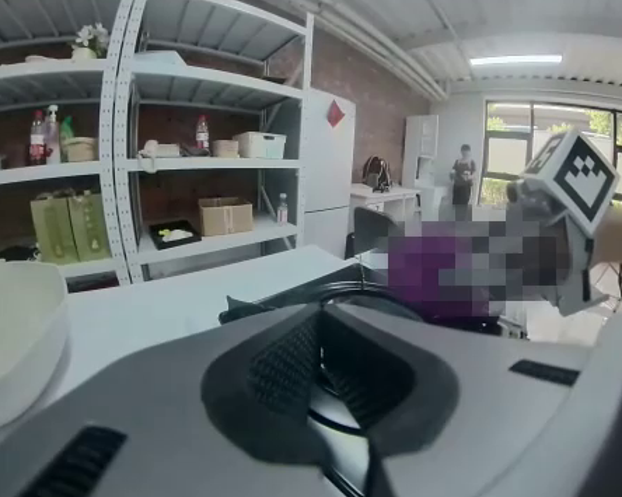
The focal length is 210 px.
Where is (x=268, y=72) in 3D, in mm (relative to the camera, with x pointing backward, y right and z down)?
(-1339, -366, -1427)

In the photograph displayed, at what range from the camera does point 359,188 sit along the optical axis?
2.225 metres

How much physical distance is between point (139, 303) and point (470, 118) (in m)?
5.051

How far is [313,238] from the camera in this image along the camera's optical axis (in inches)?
62.65

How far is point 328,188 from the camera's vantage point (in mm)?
1511

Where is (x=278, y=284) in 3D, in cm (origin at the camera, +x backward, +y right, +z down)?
(-42.4, -6.5, 7.3)

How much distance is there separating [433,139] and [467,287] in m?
4.139

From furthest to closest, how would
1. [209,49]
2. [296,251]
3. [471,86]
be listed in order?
[471,86]
[209,49]
[296,251]

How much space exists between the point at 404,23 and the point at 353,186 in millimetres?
2281

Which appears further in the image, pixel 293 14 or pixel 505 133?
pixel 505 133

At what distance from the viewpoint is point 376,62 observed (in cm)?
214.4

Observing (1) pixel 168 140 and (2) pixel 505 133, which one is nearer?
(1) pixel 168 140

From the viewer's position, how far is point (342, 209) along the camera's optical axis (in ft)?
5.517

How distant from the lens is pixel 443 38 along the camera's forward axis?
1.552 meters

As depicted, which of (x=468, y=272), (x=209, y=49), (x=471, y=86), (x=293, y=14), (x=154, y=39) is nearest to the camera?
(x=468, y=272)

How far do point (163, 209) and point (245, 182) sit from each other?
68.1cm

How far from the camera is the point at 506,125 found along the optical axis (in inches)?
105.49

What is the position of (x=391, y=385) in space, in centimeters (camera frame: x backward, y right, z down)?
(-7.0, 2.8, 5.1)

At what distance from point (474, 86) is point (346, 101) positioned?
3.751 metres

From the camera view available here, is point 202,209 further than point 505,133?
No

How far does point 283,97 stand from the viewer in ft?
3.612

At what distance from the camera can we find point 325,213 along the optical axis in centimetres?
158.1

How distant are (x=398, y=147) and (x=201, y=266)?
10.671 feet
